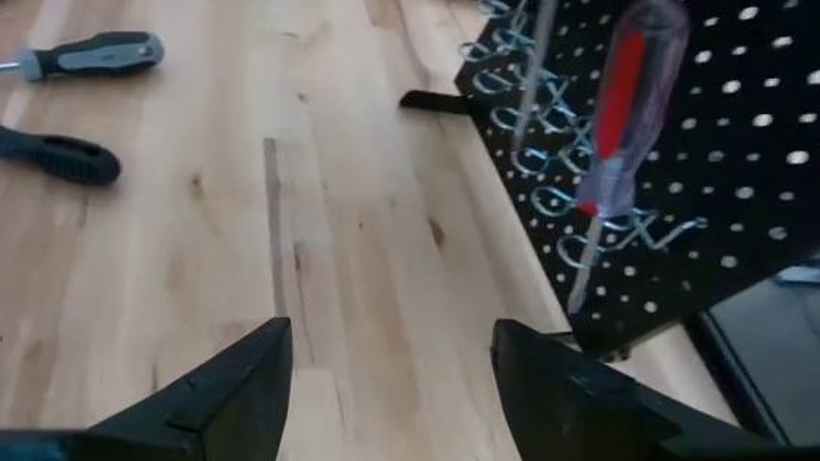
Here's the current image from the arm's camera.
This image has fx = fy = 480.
When the peg board at (730, 171) is dragged toward the photo's centre, which side of it trails, left or right?
Right.

If a hand at the photo's centre reaches for the handle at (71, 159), does it go right or left?
Left.

Judging by the camera image, is 'the gripper is not to the right of the handle' false or true?
False.

